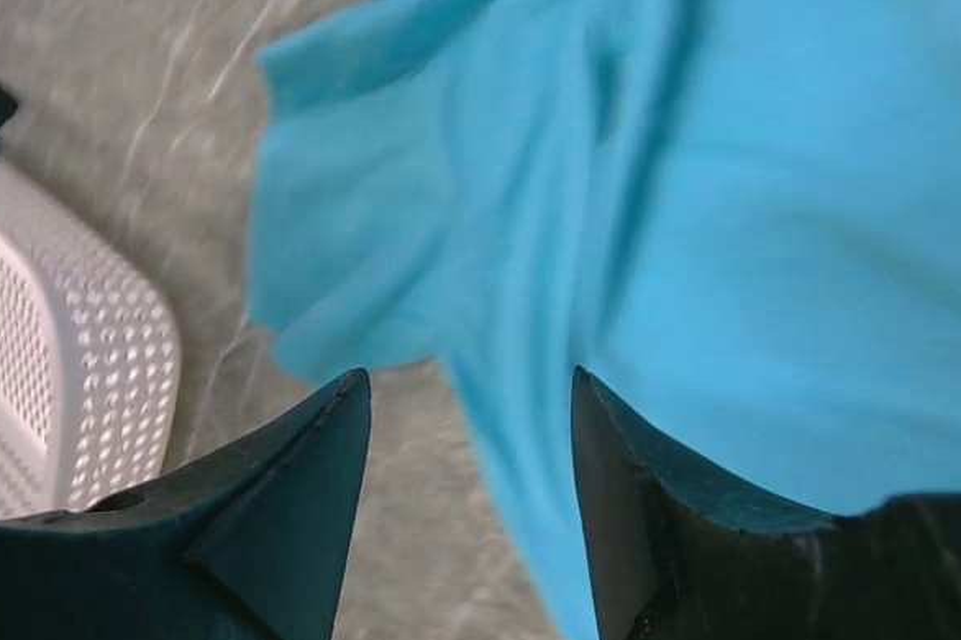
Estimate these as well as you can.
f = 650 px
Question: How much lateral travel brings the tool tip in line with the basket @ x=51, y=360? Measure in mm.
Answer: Around 219 millimetres to the left.

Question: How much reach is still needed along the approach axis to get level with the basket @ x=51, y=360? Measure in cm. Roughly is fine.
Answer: 10 centimetres forward.

